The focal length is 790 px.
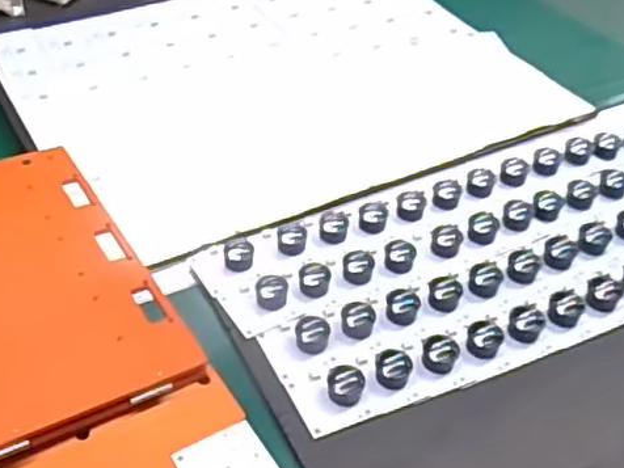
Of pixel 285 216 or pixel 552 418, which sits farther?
pixel 285 216

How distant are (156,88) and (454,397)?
1.334 ft

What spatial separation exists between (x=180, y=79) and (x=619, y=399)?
46.7cm

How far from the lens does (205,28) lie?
81.7cm

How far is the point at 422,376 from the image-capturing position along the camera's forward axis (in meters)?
0.507

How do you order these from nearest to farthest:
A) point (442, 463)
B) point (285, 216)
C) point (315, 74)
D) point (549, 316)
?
point (442, 463) < point (549, 316) < point (285, 216) < point (315, 74)

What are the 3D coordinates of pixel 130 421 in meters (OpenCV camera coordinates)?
(-0.101, 0.104, 0.434)

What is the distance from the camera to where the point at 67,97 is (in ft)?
2.340

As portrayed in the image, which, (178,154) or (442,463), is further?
(178,154)

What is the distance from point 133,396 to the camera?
43.5 centimetres

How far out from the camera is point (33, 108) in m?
0.696

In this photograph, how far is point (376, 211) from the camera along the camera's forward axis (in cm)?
60.9

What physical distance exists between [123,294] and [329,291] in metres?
0.148

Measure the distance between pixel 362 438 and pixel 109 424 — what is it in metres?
0.149

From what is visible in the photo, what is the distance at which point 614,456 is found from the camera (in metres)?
0.478

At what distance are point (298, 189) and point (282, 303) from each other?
0.440 ft

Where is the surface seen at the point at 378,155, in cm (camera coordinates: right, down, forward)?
(5.5, -6.7, 68.1)

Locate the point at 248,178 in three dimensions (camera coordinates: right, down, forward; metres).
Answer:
(-0.053, -0.046, 0.662)

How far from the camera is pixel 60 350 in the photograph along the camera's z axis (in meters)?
0.448

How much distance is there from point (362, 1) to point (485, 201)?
1.136 ft

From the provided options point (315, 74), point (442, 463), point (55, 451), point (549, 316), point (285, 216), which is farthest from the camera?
point (315, 74)

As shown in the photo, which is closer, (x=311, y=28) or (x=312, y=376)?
(x=312, y=376)

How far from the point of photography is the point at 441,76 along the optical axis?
783 millimetres
